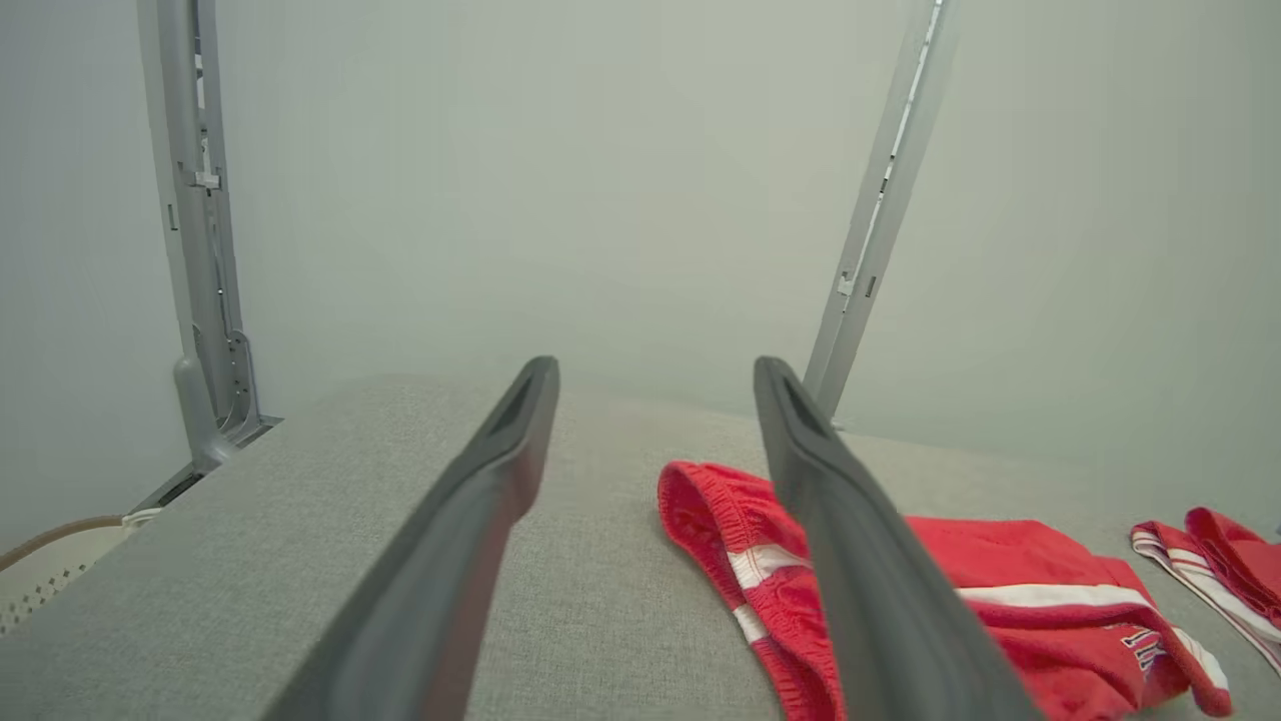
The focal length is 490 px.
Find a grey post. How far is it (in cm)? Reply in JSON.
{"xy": [927, 51], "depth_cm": 66.1}
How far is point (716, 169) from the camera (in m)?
0.726
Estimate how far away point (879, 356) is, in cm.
82.8
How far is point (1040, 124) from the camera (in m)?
0.691
